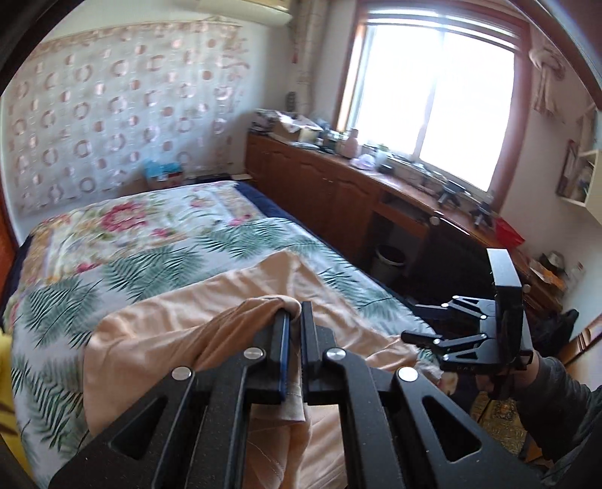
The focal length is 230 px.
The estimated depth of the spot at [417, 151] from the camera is 1462 mm.
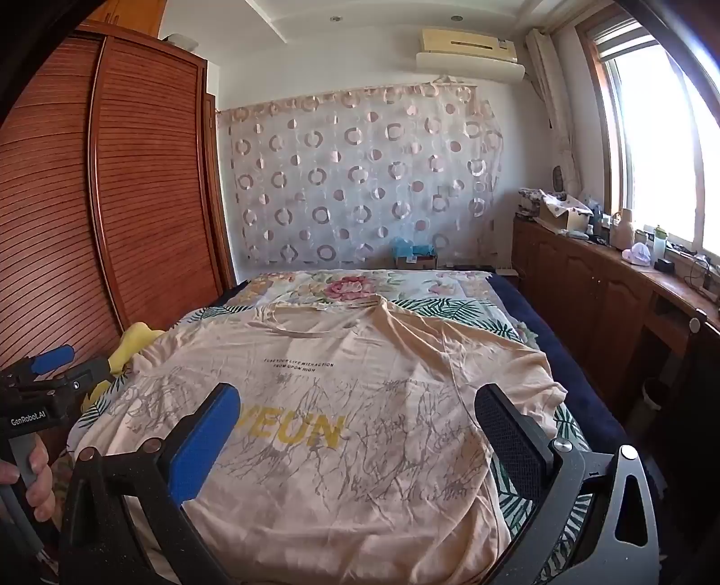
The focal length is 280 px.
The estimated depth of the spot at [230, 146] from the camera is 1941 mm.
